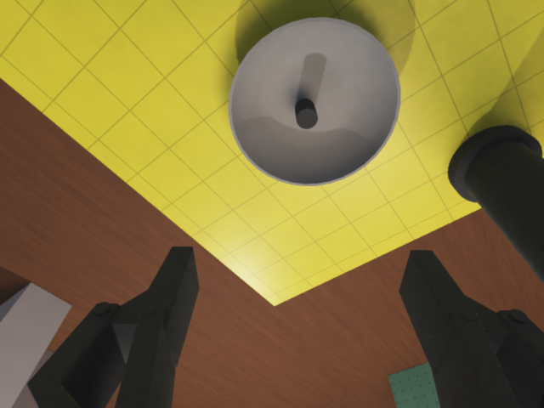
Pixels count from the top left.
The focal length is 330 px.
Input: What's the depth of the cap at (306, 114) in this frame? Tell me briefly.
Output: 309 mm, roughly.
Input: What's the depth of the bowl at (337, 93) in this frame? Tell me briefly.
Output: 326 mm, roughly.
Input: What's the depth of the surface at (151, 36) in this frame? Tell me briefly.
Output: 301 mm, roughly.
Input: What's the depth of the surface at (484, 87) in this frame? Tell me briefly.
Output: 326 mm, roughly.
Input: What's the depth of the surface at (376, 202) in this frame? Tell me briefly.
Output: 409 mm, roughly.
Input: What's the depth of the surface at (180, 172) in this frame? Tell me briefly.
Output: 385 mm, roughly.
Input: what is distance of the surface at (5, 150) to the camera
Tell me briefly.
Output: Its depth is about 1148 mm.
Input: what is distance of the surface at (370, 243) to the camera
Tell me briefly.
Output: Roughly 449 mm from the viewpoint.
